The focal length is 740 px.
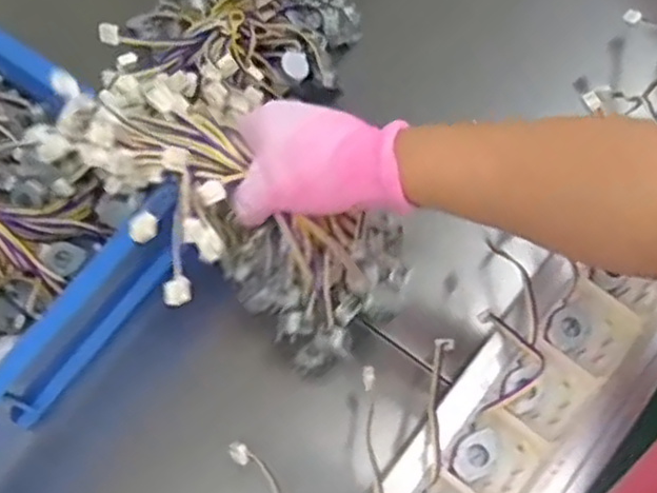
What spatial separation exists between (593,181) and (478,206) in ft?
0.21

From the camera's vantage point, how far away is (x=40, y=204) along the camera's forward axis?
1.872 feet

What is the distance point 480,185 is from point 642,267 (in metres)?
0.10

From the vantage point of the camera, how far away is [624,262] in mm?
396

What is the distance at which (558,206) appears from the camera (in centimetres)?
40.4

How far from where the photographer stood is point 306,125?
0.45 metres

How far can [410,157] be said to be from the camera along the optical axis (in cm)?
42.3

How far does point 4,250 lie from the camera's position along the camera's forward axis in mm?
531

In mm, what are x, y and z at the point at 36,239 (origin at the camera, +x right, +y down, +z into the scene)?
(-204, -1, 548)

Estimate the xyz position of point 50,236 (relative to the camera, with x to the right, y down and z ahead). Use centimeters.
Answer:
(-19.6, -0.4, 55.2)

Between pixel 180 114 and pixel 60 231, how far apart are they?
0.511 feet

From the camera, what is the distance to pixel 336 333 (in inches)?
19.69

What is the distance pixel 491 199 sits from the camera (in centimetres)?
41.6

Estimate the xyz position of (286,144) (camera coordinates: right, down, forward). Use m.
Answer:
(-0.022, -0.057, 0.446)

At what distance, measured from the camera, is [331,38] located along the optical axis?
0.68 m
